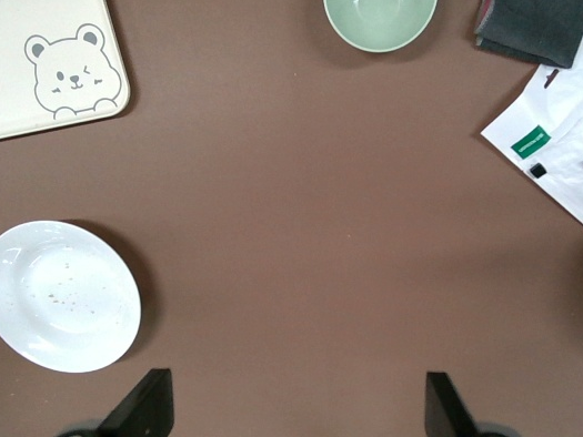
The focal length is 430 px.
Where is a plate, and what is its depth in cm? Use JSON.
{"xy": [60, 301], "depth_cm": 60.5}
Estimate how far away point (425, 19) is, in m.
0.459
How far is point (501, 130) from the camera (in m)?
0.515
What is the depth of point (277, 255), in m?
0.582
